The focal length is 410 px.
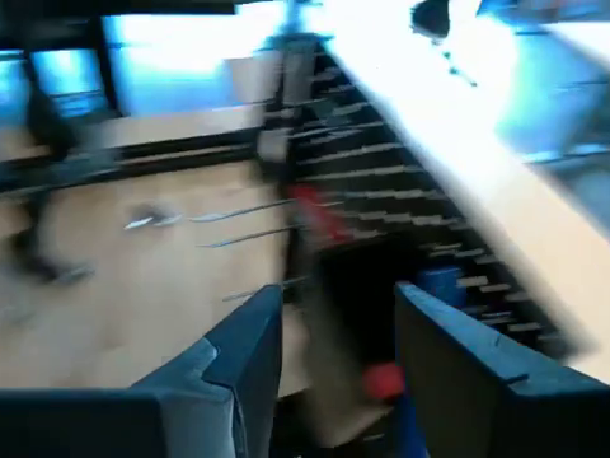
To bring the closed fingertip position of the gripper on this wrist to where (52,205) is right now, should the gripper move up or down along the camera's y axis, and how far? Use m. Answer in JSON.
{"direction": "up", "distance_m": 0.060}

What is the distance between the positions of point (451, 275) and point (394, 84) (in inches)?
43.76

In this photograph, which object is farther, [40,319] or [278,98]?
[40,319]

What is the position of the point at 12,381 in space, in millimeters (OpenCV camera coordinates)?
(-380, 197, 524)

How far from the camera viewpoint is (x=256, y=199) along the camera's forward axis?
801 millimetres

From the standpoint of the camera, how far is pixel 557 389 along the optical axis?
2.14 inches

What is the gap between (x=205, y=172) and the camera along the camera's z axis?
825 mm

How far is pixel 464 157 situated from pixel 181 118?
0.699m

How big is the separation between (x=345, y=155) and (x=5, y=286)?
22.24 inches

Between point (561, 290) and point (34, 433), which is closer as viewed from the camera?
point (34, 433)

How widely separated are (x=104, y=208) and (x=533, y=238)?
85.4 cm

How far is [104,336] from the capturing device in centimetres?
58.2

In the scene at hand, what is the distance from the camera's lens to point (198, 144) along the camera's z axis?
85.8 centimetres

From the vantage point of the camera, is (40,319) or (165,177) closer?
(40,319)

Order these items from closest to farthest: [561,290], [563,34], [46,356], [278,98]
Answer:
[278,98] → [46,356] → [561,290] → [563,34]

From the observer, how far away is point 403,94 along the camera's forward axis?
4.002 feet

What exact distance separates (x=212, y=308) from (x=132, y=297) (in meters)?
0.124

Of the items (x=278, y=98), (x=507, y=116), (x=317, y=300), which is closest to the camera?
(x=317, y=300)

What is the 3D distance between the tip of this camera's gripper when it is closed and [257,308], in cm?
2.9

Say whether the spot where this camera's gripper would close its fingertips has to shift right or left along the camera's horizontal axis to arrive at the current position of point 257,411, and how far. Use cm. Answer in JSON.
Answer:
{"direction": "left", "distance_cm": 1.8}

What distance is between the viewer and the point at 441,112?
3.887 feet

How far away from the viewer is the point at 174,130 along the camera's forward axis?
878mm

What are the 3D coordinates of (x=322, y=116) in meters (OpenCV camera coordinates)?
(0.015, -0.097, 0.355)

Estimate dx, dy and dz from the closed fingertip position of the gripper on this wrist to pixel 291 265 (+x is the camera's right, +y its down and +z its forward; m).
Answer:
(-0.029, 0.033, 0.475)

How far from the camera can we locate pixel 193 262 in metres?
0.684

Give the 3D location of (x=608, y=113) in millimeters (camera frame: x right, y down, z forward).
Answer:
(1891, -718, 2560)

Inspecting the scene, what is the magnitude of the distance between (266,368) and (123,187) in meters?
0.768
